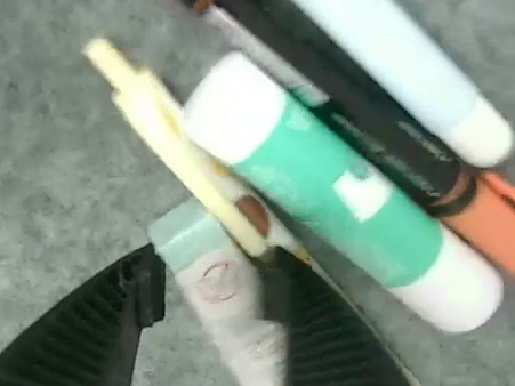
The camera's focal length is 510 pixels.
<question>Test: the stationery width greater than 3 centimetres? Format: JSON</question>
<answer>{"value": false}</answer>
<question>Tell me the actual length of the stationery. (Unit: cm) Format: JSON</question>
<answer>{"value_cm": 7.7}</answer>
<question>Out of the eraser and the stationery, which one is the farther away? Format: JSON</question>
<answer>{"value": "eraser"}</answer>
